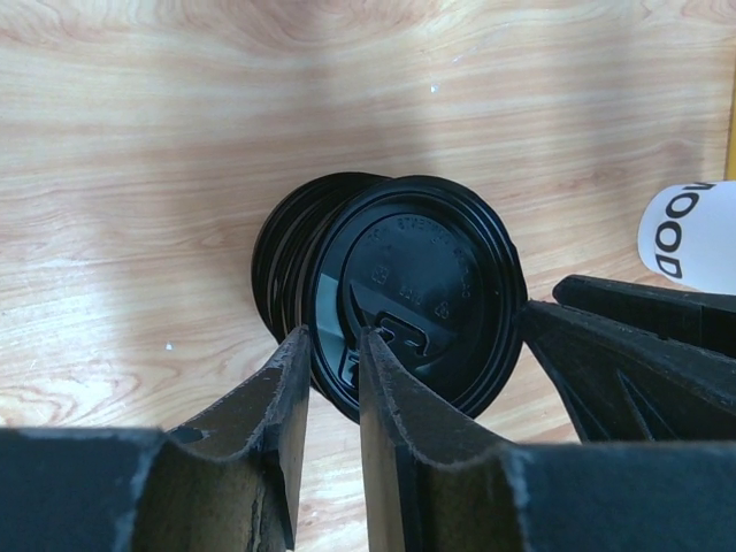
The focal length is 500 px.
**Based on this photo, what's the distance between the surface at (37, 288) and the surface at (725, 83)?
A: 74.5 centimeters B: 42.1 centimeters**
B

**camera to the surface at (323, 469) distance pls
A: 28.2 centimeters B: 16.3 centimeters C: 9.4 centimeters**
A

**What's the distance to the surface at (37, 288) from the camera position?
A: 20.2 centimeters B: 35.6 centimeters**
A

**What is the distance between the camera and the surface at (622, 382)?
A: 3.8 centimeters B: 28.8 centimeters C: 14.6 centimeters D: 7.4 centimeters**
C

